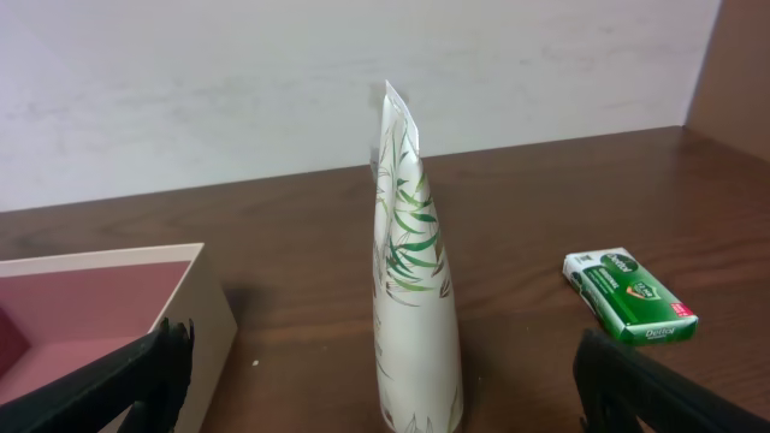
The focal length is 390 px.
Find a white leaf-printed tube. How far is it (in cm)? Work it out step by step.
Location: (413, 277)
Edges: (373, 260), (447, 254)
Size in pixels = sqrt((447 - 373)^2 + (260 - 254)^2) = 74 px
Physical size: about 3.3 cm
Depth = focal length * physical size / size in pixels = 390 * 3.3 / 74 = 17.4 cm
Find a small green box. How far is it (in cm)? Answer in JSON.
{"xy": [627, 295], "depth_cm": 28.9}
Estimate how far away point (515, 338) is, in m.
0.301
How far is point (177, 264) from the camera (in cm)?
28.7
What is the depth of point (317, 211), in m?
0.502
